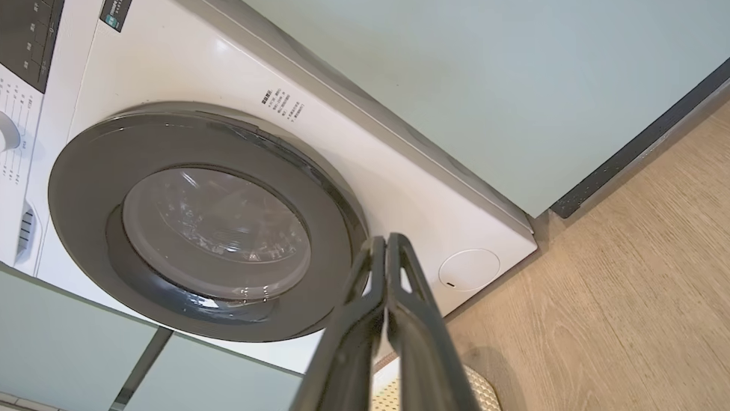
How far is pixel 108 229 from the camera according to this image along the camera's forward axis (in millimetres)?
602

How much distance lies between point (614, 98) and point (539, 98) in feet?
0.354

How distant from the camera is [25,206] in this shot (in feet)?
1.877

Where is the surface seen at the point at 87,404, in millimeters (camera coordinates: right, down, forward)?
(-745, 536, 1004)

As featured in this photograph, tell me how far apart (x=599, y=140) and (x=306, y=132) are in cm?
42.6

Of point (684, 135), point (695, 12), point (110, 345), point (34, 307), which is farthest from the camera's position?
point (110, 345)

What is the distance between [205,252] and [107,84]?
0.324m

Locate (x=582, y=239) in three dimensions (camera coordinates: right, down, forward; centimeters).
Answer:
(37.2, 6.0, 60.3)

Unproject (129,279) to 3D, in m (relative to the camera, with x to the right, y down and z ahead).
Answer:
(-0.420, 0.132, 0.666)

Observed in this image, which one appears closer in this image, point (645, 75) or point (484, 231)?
point (645, 75)

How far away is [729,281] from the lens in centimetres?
40.5

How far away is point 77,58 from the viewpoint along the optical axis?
0.436 metres

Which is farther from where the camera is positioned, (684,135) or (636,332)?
(684,135)

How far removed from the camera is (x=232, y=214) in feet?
1.986

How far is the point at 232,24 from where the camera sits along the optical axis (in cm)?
41.5

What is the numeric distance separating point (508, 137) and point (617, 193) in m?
0.248

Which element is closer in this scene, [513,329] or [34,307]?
[513,329]

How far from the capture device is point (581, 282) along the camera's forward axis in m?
0.568

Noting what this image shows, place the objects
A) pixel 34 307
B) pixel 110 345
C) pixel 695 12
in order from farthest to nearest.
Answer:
pixel 110 345, pixel 34 307, pixel 695 12

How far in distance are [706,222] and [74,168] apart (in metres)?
0.877

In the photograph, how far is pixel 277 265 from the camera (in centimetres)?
68.5

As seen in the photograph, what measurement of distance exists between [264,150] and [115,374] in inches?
31.17

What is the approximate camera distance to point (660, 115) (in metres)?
0.490
